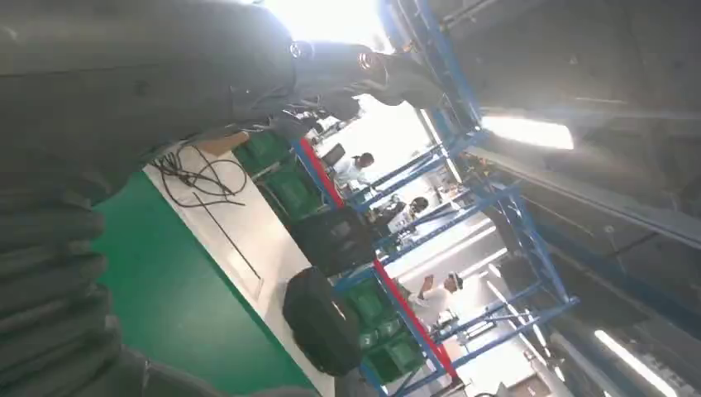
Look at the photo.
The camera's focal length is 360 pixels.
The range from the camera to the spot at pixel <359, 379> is 101.8 in.
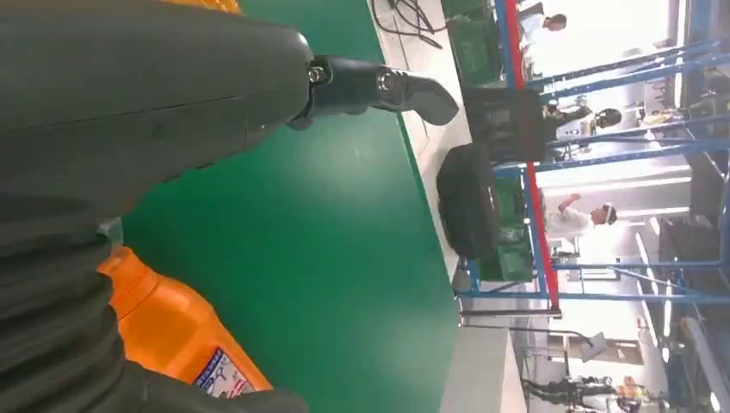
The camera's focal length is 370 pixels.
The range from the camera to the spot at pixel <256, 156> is 13.8 in.
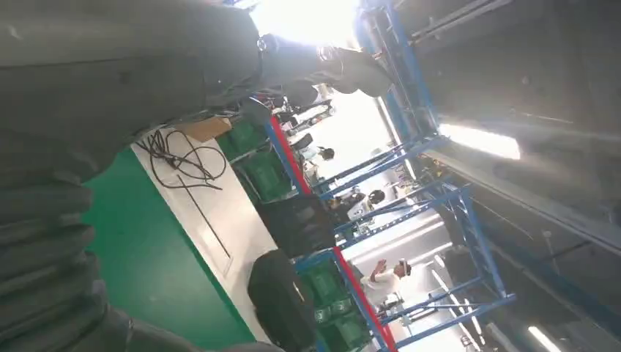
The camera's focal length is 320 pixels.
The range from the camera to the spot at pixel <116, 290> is 17.4 in.
